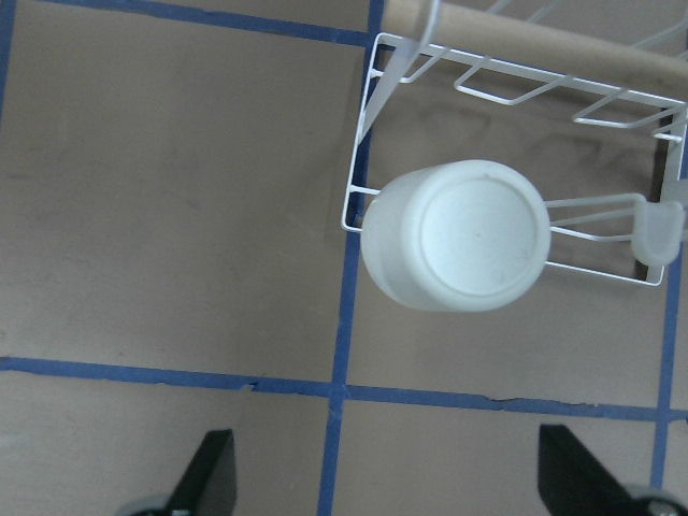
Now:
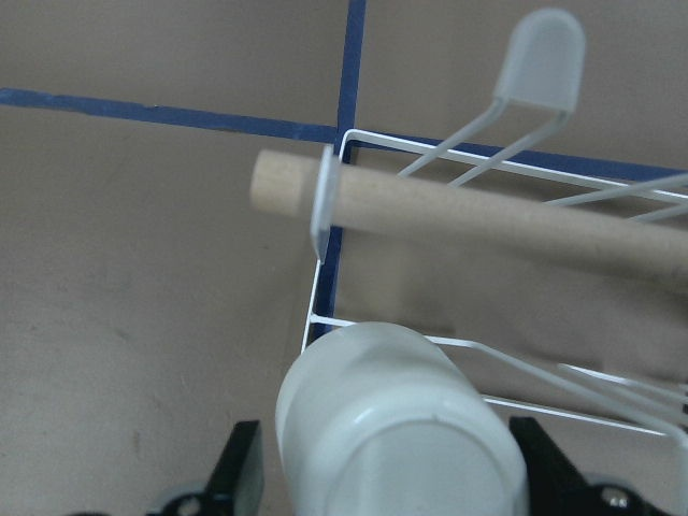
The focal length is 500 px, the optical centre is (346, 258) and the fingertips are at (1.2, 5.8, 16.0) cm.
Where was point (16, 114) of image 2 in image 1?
[93, 15]
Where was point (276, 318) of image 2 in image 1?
[320, 190]
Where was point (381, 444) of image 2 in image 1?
[450, 196]
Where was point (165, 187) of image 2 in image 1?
[225, 79]
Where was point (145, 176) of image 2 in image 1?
[208, 70]
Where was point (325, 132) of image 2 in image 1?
[358, 37]
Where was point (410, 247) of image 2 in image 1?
[426, 132]
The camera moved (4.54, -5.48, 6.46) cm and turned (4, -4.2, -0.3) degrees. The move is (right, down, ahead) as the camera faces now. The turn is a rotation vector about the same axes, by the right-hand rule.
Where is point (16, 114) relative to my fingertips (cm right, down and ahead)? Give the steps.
Same point in image 1: (93, 15)
Lens distortion: small
With the camera's turn undone = (93, 15) rotated by (-4, 4.2, 0.3) degrees = (145, 63)
Parallax in x = 145 − 16 = 129 px
Pixels from centre = 145 − 346 = -201 px
Depth = (focal length × move right − pixels from centre × move ahead) ÷ parallax = (500 × 4.54 − (-201) × 6.46) ÷ 129 = (2270 − (-1298.46)) ÷ 129 = 3568.46 ÷ 129 = 27.7 cm
Right of the camera = (x − centre x) × depth ÷ focal length = (16 − 346) × 27.7 ÷ 500 = -18.3 cm
Down from the camera = (y − centre y) × depth ÷ focal length = (114 − 258) × 27.7 ÷ 500 = -8.0 cm
From the fingertips = (right, down, depth) − fingertips = (-18.3, -8.0, 27.7) − (1.2, 5.8, 16.0) = (-19.5, -13.8, 11.7) cm
Between the fingers? no
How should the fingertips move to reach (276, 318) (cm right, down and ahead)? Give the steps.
Same point in image 1: (320, 190)
Lens distortion: small
With the camera's turn undone = (320, 190) rotated by (-4, 4.2, 0.3) degrees = (357, 225)
Parallax in y = 225 − 318 = -93 px
Pixels from centre = 225 − 258 = -33 px
Depth = (focal length × move down − pixels from centre × move ahead) ÷ parallax = (500 × (-5.48) − (-33) × 6.46) ÷ (-93) = (-2740 − (-213.18)) ÷ (-93) = -2526.82 ÷ (-93) = 27.2 cm
Right of the camera = (x − centre x) × depth ÷ focal length = (276 − 346) × 27.2 ÷ 500 = -3.8 cm
Down from the camera = (y − centre y) × depth ÷ focal length = (318 − 258) × 27.2 ÷ 500 = 3.3 cm
From the fingertips = (right, down, depth) − fingertips = (-3.8, 3.3, 27.2) − (1.2, 5.8, 16.0) = (-5.0, -2.5, 11.2) cm
Between the fingers? no
